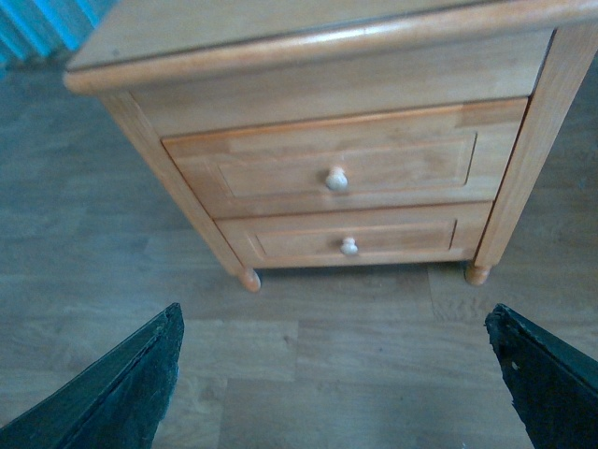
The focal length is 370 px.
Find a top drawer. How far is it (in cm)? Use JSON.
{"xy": [484, 69], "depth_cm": 31.5}
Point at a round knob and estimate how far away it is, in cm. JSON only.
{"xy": [337, 182], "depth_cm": 41.8}
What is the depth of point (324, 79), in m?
0.334
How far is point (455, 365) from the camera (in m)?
0.587
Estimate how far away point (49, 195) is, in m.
1.072
